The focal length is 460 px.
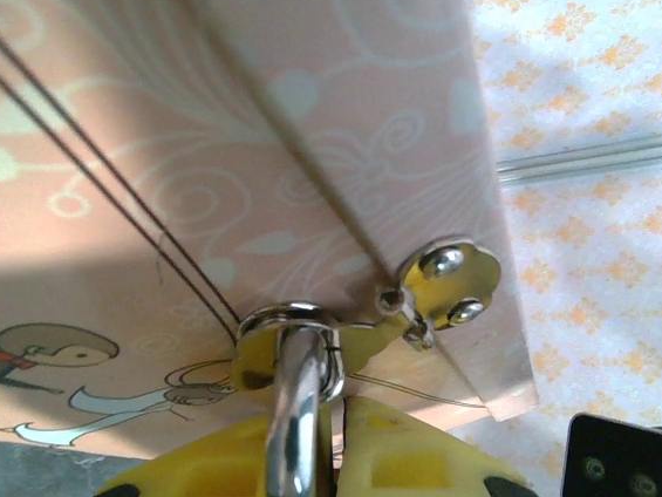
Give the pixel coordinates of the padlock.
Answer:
(297,423)

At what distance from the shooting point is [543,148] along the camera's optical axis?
2.646 feet

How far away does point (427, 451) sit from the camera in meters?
0.07

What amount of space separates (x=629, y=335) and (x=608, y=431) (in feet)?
1.94

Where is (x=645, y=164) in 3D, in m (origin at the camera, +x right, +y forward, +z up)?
(0.515, 0.767, 0.137)

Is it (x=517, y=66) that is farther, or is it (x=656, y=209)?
(x=656, y=209)

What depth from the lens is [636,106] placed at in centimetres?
70.3

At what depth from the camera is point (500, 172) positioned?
2.775 feet

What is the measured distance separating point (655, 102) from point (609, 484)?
70.7cm

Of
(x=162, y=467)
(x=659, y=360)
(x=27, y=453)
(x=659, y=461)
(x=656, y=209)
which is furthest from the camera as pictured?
(x=656, y=209)

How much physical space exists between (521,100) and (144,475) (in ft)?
2.52

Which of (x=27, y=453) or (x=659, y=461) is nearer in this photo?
(x=27, y=453)

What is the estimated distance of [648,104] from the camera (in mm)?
702

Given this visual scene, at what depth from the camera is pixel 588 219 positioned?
0.77 m

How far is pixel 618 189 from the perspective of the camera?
772 mm

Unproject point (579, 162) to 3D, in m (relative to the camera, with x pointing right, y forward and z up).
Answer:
(0.423, 0.795, 0.147)

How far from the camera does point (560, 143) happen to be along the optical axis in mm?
791

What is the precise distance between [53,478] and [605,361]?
2.393 ft
